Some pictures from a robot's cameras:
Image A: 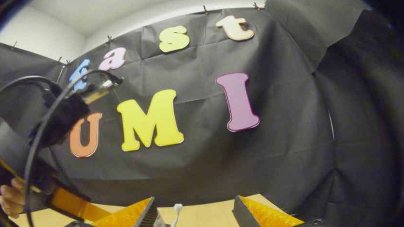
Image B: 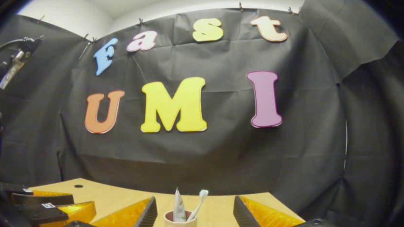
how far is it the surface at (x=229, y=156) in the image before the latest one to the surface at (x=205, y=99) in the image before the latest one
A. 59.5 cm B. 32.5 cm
B. 32.5 cm
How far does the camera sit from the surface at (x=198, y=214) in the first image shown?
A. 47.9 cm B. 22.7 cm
A. 47.9 cm
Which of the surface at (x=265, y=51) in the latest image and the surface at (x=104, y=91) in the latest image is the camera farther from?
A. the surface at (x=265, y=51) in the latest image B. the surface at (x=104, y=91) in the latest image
B. the surface at (x=104, y=91) in the latest image
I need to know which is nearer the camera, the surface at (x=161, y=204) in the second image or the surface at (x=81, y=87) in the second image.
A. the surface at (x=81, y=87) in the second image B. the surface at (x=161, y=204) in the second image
B. the surface at (x=161, y=204) in the second image
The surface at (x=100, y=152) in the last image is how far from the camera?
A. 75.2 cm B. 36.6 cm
A. 75.2 cm
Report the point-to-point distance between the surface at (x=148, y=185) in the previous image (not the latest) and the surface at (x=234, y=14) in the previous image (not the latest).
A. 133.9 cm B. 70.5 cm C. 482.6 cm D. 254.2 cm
A. 133.9 cm
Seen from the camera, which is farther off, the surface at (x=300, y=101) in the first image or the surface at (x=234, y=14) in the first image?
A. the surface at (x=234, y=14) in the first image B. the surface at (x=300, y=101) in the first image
A. the surface at (x=234, y=14) in the first image
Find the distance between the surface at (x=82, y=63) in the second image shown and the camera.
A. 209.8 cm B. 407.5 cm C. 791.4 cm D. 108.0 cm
D. 108.0 cm
